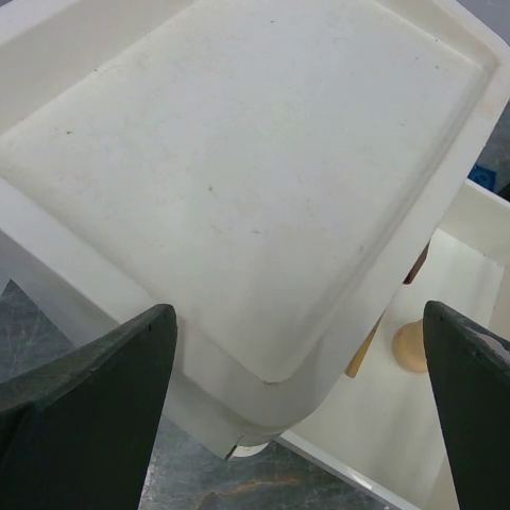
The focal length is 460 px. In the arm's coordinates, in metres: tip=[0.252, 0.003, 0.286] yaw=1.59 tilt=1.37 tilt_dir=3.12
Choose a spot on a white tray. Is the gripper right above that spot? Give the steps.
White tray: pixel (492, 271)
Spot straight below the gripper: (280, 348)
Offset right in the image ≈ 0.211 m
Offset up in the image ≈ 0.126 m
Image right, in the arm's axes = (cos(yaw), sin(yaw)) = (cos(1.59), sin(1.59)) = (-0.019, 1.000)
Image up, in the arm's axes = (-sin(yaw), cos(yaw)) = (-1.000, -0.019)
Move = offset right × image right + offset up × image up = 0.211 × (-0.019, 1.000) + 0.126 × (-1.000, -0.019) = (-0.130, 0.209) m
Target = tip + move = (0.252, 0.003) + (-0.130, 0.209) = (0.122, 0.212) m
Distance to move = √((-0.130)² + 0.209²) = 0.246 m
Lined up (within 0.02 m)? 0.246 ≥ 0.02, so no
